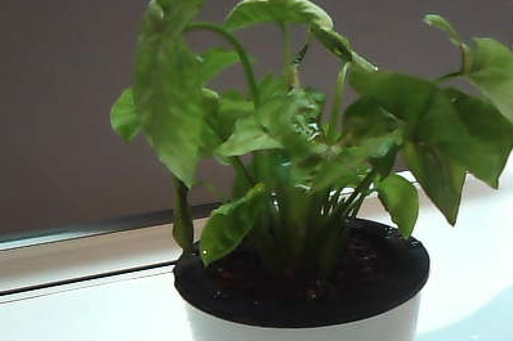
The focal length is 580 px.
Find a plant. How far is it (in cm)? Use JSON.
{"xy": [308, 158], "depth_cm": 23.5}
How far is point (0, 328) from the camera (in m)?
0.53
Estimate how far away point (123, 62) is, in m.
0.66
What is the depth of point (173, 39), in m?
0.20
